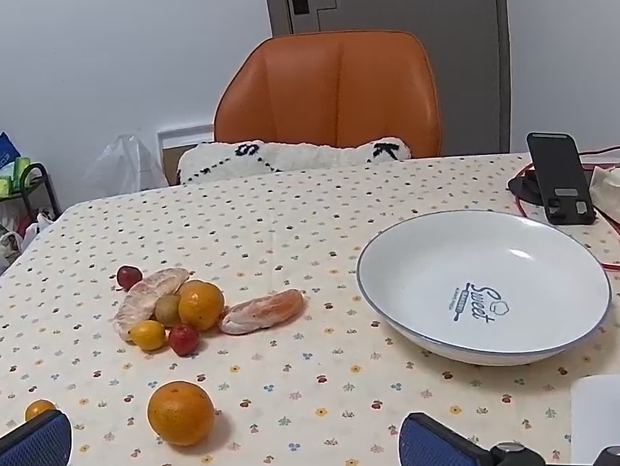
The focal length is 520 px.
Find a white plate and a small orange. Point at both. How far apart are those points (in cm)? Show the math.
White plate: pixel (475, 286), depth ≈ 39.9 cm
Small orange: pixel (181, 410), depth ≈ 30.8 cm
Offset across the image ≈ 24.8 cm
Depth offset = 39.9 − 30.8 = 9.1 cm
Straight-line distance = √(offset across the image² + depth offset²) = √(24.8² + 9.1²) = 26.4 cm
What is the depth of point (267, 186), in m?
0.67
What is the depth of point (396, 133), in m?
0.86
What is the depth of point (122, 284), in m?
0.49
